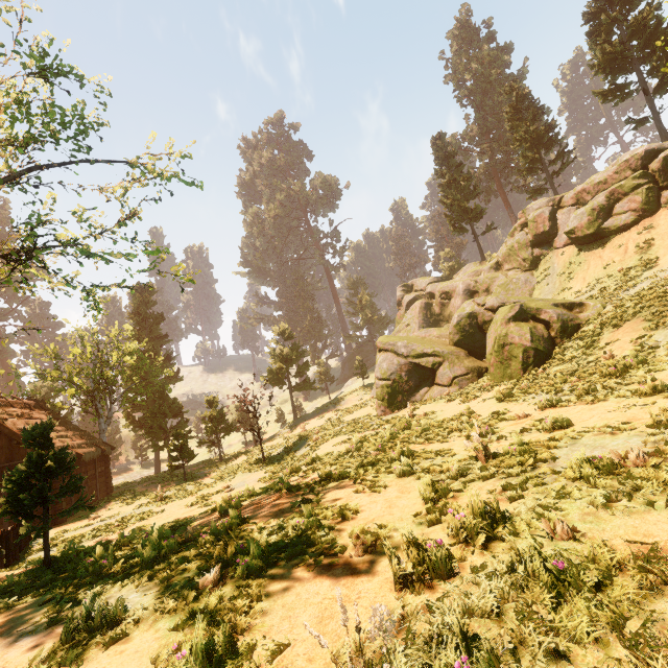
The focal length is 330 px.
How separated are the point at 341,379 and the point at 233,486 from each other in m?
50.6

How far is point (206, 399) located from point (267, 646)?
31125 mm

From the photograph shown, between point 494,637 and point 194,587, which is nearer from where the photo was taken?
point 494,637

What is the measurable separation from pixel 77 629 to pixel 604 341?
17.0m

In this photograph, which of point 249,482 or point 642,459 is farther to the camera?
point 249,482

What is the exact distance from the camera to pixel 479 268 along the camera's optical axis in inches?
1231

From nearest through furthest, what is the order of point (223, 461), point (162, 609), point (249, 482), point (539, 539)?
point (539, 539) → point (162, 609) → point (249, 482) → point (223, 461)

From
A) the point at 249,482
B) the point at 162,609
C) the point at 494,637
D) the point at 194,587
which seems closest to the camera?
the point at 494,637

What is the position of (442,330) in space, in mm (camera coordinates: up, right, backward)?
(259, 7666, -23703)

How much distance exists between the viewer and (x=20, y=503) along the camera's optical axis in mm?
8242

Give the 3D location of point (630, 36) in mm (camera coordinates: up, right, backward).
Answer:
(21371, 21296, -23953)

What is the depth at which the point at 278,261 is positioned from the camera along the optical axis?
73438 millimetres

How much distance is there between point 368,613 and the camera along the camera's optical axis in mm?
3326

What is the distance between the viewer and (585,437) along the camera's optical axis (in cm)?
652

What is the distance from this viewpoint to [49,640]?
14.1 feet

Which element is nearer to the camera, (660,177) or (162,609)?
(162,609)

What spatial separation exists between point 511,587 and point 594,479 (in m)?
2.48

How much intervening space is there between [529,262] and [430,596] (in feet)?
91.2

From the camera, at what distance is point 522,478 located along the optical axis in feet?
17.9

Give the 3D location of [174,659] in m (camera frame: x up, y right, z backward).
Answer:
(-3.02, -1.48, -3.11)

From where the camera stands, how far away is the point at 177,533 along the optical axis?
8.30 metres

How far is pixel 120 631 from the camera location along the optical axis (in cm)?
406

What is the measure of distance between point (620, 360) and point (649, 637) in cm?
1138
